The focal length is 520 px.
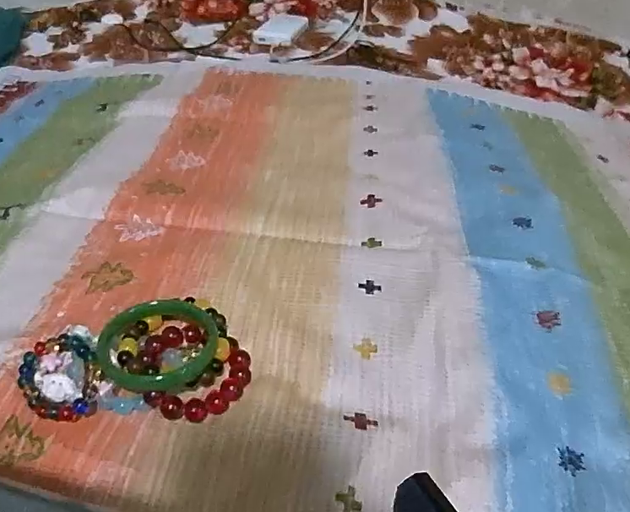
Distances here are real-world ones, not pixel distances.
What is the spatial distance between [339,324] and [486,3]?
92.9 centimetres

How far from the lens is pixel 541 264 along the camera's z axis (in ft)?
1.375

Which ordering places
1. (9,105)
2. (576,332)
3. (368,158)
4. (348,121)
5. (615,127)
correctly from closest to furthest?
(576,332) → (368,158) → (348,121) → (9,105) → (615,127)

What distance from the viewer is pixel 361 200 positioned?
473mm

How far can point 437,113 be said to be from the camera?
0.668 m

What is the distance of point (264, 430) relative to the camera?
274 millimetres

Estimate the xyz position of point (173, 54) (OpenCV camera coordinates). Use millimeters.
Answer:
(-225, -356, 831)

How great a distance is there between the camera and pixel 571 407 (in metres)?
0.304

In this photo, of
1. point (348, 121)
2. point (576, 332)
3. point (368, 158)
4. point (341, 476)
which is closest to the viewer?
point (341, 476)

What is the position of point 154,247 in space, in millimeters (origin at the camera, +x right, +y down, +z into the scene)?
(-127, -9, 402)

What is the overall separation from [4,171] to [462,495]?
54.9 centimetres

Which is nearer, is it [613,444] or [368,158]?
[613,444]

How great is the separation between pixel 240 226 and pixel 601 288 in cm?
31.8

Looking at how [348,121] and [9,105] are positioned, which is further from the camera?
[9,105]

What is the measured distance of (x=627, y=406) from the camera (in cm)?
30.7

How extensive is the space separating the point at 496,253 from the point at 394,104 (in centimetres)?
32.5

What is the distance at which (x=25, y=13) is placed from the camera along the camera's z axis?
3.152ft

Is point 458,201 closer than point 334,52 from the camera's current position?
Yes

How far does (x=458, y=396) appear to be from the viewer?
30.3cm

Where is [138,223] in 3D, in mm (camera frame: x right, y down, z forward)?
(-150, -30, 427)

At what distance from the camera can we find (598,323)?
37.1cm

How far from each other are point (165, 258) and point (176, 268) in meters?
0.015

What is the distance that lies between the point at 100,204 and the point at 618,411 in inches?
18.09
